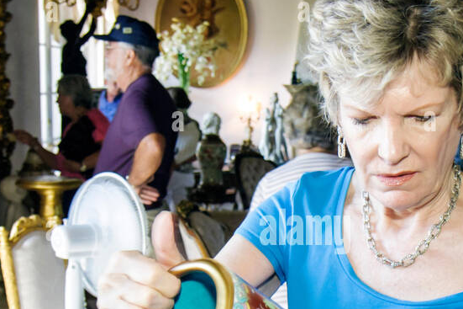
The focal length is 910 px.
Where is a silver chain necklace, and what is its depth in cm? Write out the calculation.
Position in the image: (422, 242)
Edge pixels: (371, 248), (459, 194)
Size in the image = √((459 - 371)² + (248 - 194)²) = 103 px
True size ≈ 10.5 cm
Depth = focal length · true size / size in the image = 910 · 10.5 / 103 = 92.8 cm
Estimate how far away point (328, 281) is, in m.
0.945
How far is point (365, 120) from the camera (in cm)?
87.8
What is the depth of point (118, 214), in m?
1.095
